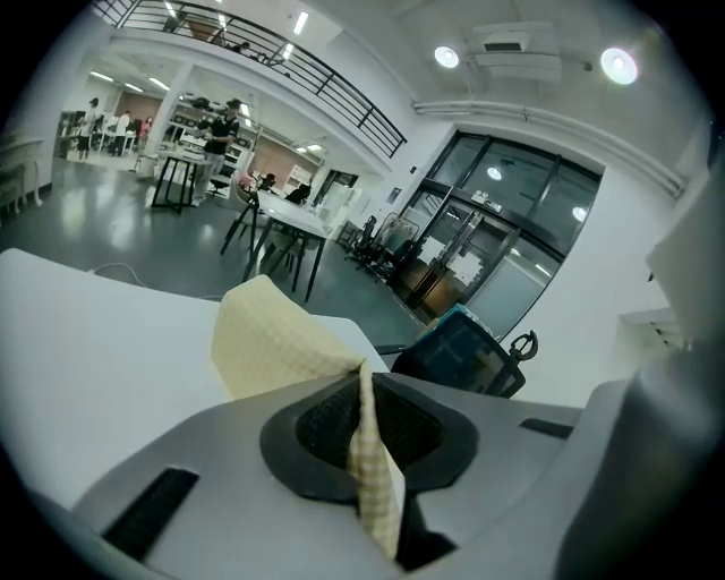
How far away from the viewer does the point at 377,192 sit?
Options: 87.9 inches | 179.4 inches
179.4 inches
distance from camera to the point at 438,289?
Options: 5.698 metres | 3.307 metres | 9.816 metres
3.307 metres
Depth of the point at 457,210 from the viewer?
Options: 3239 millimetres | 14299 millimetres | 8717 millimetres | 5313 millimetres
3239 millimetres
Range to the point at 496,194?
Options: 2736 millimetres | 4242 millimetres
2736 millimetres
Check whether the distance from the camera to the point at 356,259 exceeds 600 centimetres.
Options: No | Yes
No
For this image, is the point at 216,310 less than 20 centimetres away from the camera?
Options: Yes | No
No
